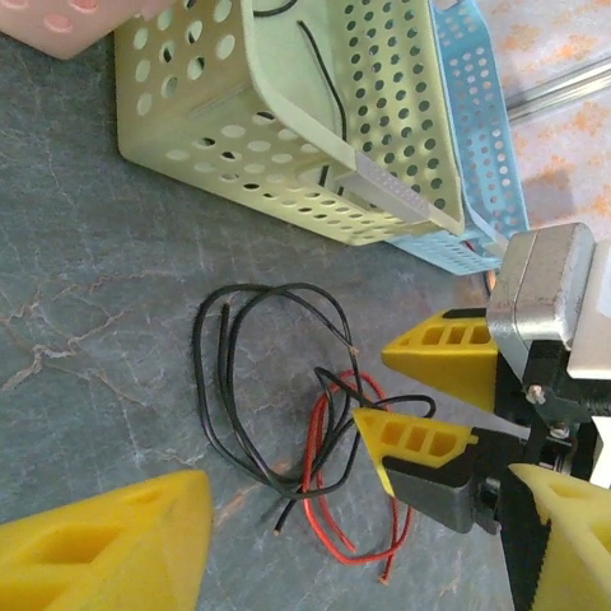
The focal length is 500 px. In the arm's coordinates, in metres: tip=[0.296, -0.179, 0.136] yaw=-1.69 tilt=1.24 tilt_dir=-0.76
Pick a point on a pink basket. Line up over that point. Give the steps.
Pink basket: at (56, 26)
Spot straight below the gripper: (16, 505)
Error right in the image ~ -0.038 m, after correcting for the viewing angle (in raw pixels, the point is right of the landing spot)
Error up in the image ~ 0.156 m
Image right, in the arm's axes = (cos(yaw), sin(yaw)) = (cos(-1.69), sin(-1.69)) = (-0.119, -0.993)
Image up, in the arm's axes = (-sin(yaw), cos(yaw)) = (0.993, -0.119)
Move = error right * image right + error up * image up = -0.038 * (-0.119, -0.993) + 0.156 * (0.993, -0.119) = (0.159, 0.019) m
New position = tip + move = (0.296, -0.179) + (0.159, 0.019) = (0.455, -0.160) m
Distance to move = sqrt(0.159**2 + 0.019**2) = 0.160 m
Lined up before the move (within 0.02 m)? 0.160 >= 0.02, so no
